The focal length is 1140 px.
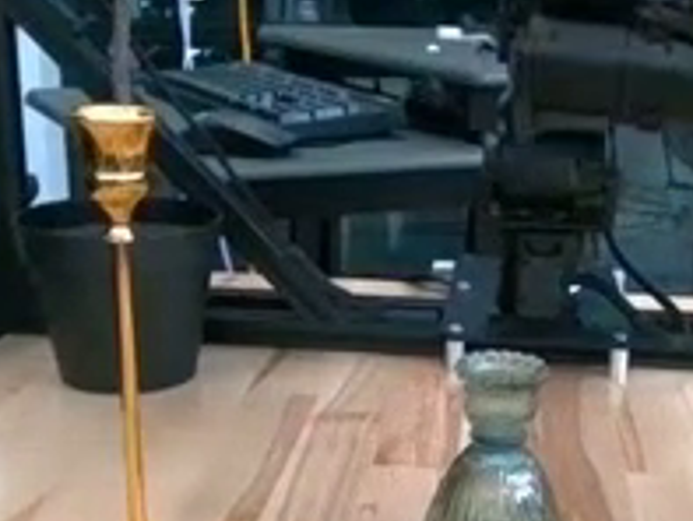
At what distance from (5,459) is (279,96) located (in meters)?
0.758

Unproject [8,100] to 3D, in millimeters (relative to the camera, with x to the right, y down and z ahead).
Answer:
(-214, -99, 772)

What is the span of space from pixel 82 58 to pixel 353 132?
551mm

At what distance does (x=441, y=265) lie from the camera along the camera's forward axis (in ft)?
3.100

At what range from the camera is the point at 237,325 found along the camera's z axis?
2.595ft

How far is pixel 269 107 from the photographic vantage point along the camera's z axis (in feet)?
4.084

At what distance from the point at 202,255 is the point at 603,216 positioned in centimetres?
25.3

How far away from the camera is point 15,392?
69.9 centimetres

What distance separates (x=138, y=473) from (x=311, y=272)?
36.1 centimetres

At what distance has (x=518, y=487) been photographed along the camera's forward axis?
0.476 metres

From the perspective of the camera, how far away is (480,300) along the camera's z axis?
0.792 m

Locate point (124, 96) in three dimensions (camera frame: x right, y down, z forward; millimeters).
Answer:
(-117, -86, 643)

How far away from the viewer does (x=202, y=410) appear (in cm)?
67.4

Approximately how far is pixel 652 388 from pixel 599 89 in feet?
0.723

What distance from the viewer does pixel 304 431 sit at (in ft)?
2.112

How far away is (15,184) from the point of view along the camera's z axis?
2.583ft

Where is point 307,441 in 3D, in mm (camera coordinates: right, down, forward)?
(-20, 101, 627)

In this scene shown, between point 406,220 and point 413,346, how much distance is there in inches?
17.86
